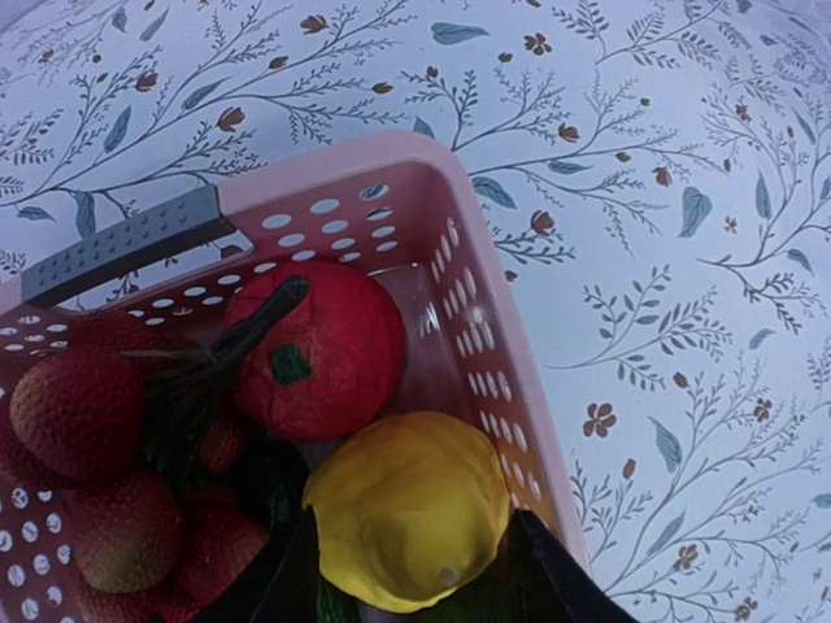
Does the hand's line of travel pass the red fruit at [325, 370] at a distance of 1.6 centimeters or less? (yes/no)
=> No
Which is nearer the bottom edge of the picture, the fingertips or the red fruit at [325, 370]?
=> The fingertips
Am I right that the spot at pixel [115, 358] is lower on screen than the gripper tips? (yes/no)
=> No
